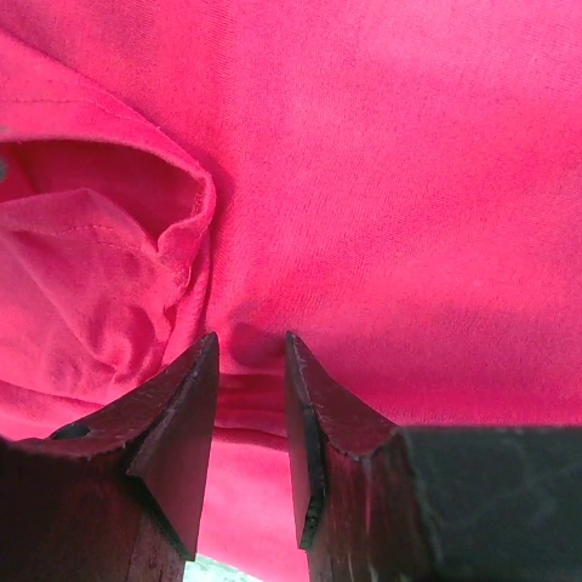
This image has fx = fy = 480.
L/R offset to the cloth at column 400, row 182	Right by 4cm
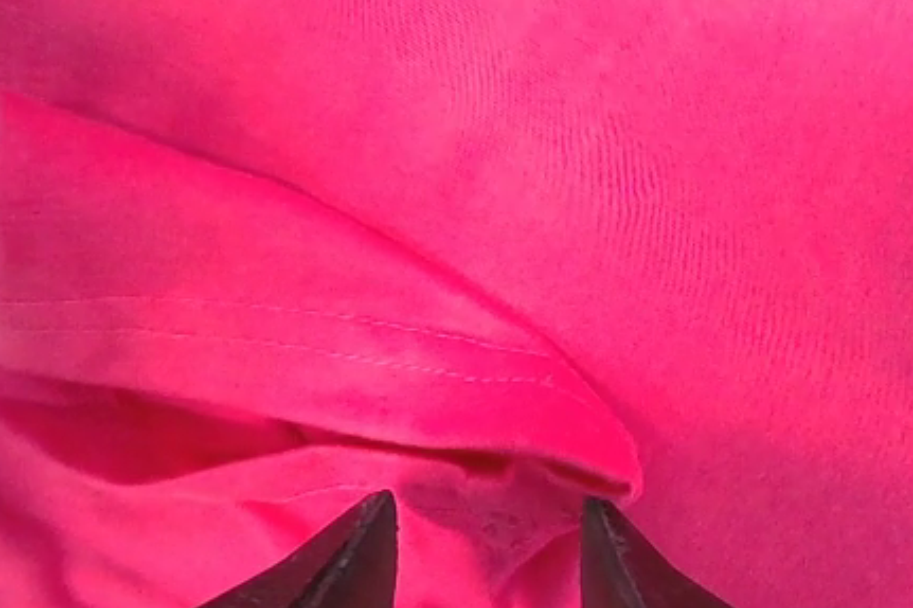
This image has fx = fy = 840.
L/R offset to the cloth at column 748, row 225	Right by 4cm
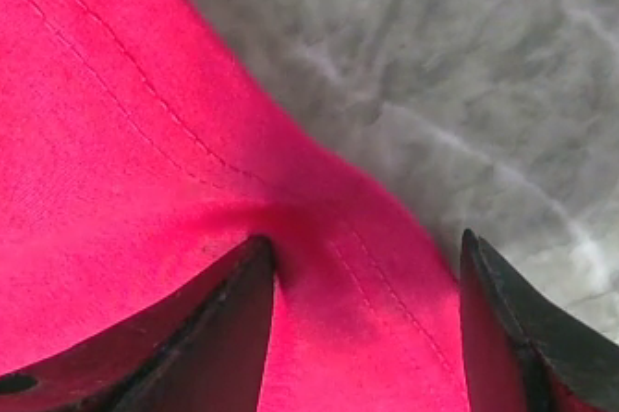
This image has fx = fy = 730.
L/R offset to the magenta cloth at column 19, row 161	Left by 6cm
